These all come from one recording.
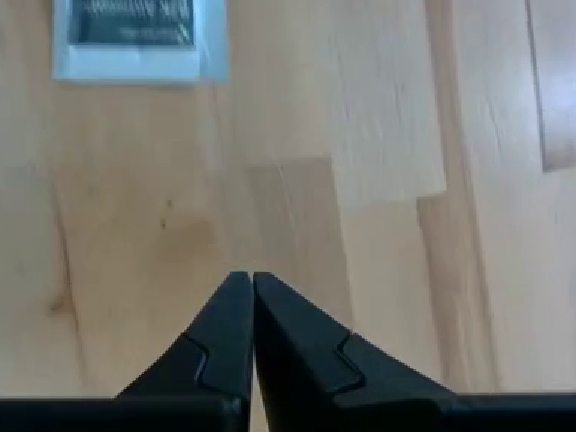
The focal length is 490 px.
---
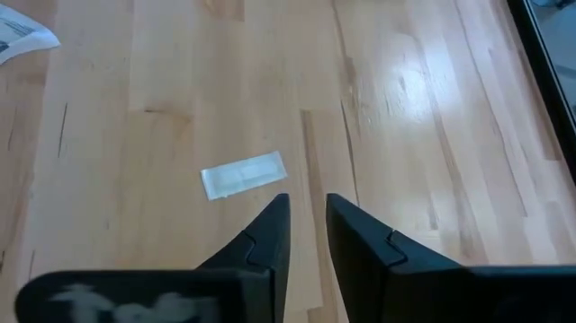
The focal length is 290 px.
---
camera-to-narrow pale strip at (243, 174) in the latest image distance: 8.5 in
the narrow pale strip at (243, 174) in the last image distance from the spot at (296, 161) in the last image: 1.8 in
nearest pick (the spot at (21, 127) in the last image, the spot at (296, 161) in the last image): The spot at (21, 127) in the last image
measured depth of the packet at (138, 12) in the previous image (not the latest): 5.5 in
